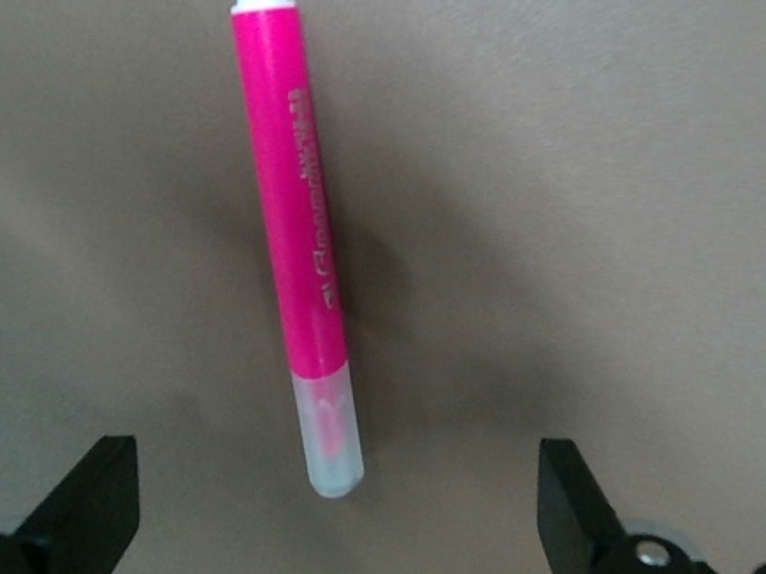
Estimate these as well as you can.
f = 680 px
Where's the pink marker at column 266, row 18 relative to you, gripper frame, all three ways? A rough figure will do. 2cm to the left; 10cm up; 1cm back
